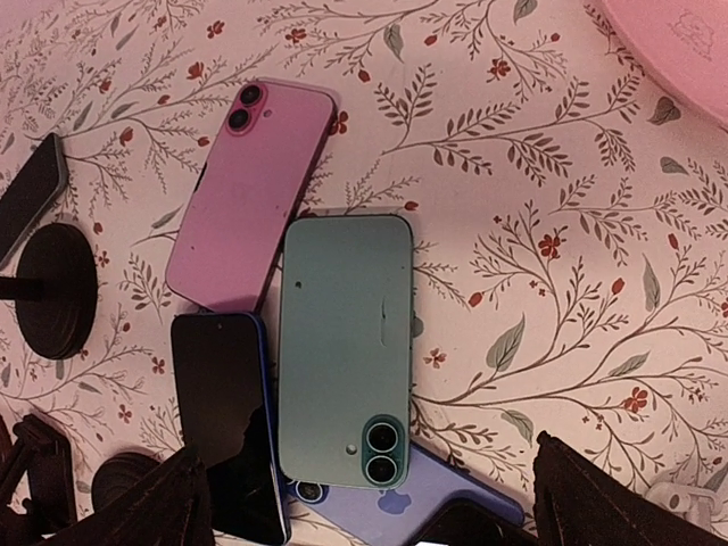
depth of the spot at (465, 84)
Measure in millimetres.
about 210 mm
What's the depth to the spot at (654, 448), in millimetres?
about 172 mm
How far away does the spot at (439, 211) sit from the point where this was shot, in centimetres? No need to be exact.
about 21 cm
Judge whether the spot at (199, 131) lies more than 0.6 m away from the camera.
nope
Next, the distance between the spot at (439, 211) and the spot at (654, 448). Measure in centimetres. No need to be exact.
about 20 cm
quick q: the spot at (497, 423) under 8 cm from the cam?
nope
